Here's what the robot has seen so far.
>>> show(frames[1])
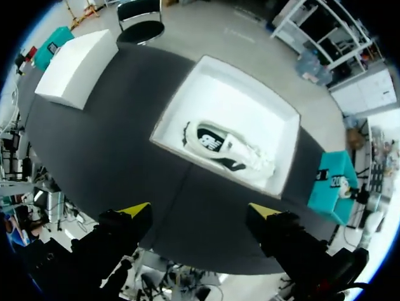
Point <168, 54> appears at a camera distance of 16 inches.
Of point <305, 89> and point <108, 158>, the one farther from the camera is point <305, 89>.
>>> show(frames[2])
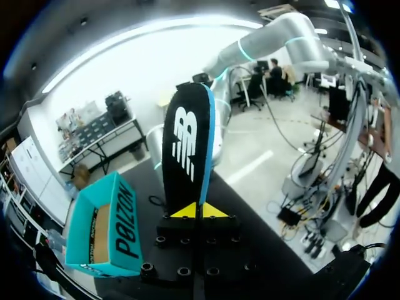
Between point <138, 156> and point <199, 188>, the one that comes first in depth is point <199, 188>.
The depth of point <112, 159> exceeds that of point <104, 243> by 95 inches.
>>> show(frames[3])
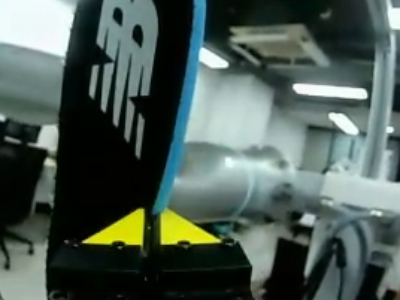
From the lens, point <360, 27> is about 128 inches away.
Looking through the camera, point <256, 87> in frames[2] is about 98 inches away.
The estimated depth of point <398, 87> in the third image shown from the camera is 159 inches.
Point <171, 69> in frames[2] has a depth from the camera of 96 inches.
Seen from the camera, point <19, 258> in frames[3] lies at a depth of 81 inches.
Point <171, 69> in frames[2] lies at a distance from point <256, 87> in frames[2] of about 76 inches.
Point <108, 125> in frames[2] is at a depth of 80 inches.
